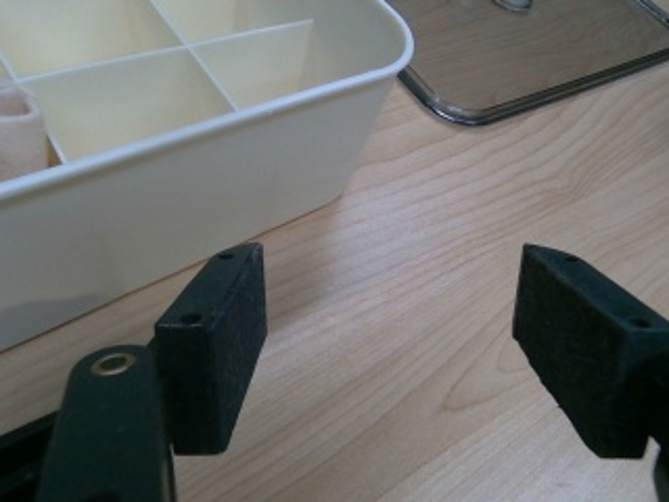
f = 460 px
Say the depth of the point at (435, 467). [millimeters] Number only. 159
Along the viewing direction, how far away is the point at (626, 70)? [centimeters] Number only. 32.7
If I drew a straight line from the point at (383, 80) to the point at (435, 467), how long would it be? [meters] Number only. 0.134
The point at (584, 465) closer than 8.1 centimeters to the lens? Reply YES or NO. NO
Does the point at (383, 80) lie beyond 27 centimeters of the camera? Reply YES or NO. NO
